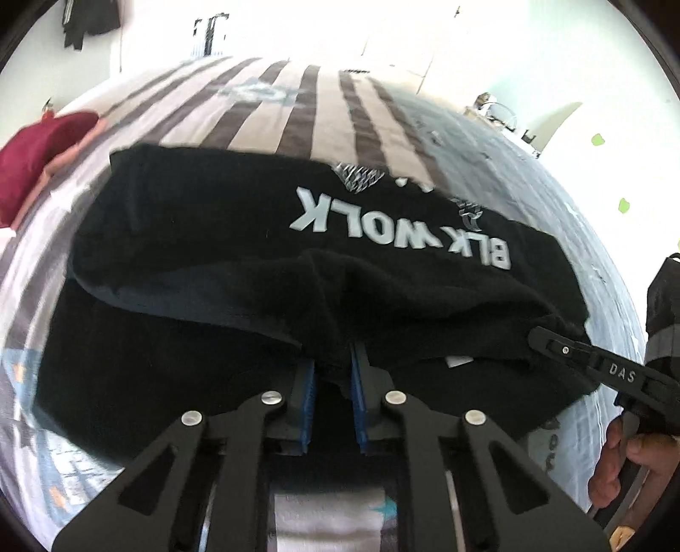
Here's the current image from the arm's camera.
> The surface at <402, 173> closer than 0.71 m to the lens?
Yep.
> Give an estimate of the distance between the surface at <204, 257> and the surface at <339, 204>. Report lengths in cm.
10.4 cm.
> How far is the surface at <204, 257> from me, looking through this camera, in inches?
5.6 in.
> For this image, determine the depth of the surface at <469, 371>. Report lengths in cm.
15.0 cm.
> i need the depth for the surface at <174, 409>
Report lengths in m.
0.097 m.
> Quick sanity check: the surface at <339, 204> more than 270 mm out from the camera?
Nope.
